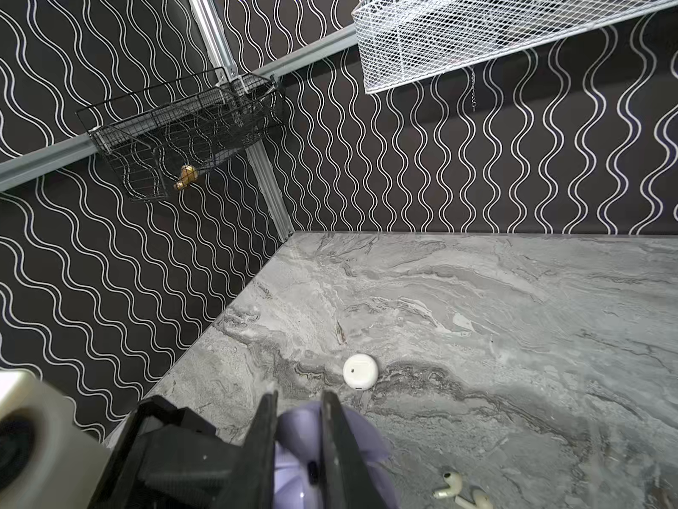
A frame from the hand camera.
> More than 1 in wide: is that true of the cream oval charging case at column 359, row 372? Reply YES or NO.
YES
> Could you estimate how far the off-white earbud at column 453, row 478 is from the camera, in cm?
Roughly 27.9 cm.
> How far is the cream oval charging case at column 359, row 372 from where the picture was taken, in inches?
Estimated at 15.5 in.
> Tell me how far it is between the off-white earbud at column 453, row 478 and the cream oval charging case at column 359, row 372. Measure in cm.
About 14.2 cm apart.
